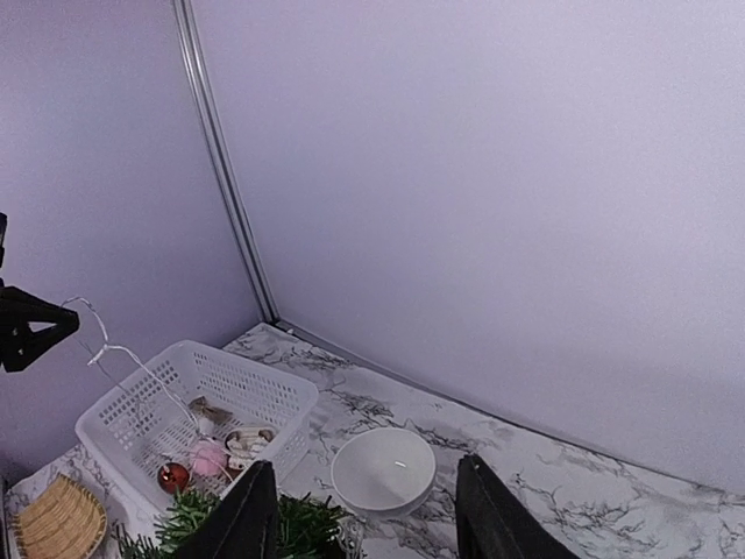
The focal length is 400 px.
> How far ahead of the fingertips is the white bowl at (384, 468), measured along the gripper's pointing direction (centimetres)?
I'd say 24.4 cm.
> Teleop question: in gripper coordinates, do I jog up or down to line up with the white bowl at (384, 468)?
It's down.
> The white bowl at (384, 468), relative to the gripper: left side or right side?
That's right.
